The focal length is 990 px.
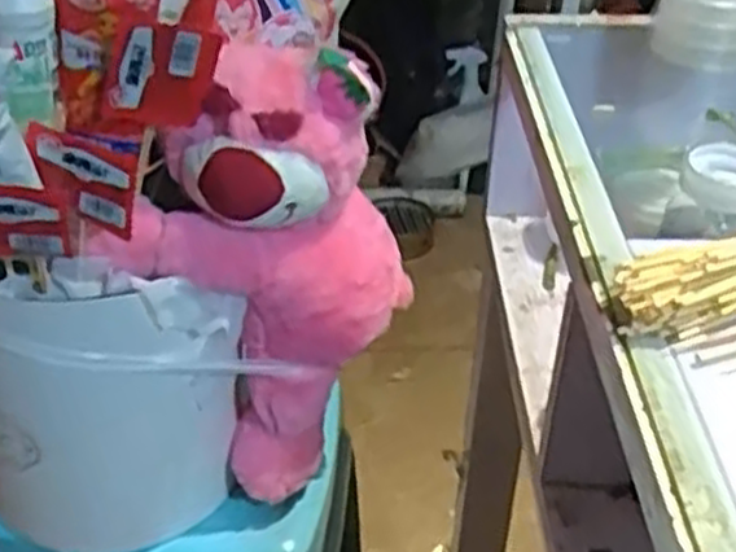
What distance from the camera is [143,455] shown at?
2.354ft

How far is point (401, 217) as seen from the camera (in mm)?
1881

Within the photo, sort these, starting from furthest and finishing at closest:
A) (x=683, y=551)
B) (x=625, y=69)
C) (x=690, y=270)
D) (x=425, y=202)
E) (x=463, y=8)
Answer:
(x=463, y=8) → (x=425, y=202) → (x=625, y=69) → (x=690, y=270) → (x=683, y=551)

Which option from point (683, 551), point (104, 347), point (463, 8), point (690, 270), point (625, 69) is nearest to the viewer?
point (683, 551)

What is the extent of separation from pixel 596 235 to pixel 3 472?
1.521 ft

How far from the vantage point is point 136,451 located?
71.1cm

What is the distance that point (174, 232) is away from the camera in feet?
2.054

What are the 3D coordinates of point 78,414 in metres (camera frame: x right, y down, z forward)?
(-0.197, 0.094, 0.666)

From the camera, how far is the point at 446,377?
1.555 m

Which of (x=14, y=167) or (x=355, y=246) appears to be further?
(x=355, y=246)

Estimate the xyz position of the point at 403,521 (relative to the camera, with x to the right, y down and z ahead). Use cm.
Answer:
(4.6, 32.1, 129.9)

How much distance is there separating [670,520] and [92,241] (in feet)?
1.275

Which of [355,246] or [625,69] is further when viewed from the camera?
[625,69]

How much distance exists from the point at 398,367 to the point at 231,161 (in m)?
1.048

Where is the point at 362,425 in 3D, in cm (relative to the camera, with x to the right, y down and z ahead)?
(-0.9, 23.8, 157.3)

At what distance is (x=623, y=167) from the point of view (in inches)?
31.18

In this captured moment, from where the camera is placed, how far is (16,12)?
54.7cm

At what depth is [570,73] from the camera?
0.751 m

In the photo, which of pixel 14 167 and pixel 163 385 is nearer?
pixel 14 167

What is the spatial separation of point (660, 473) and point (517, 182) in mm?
474

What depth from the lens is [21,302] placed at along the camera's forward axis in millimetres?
609

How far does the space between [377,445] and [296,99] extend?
0.986 m
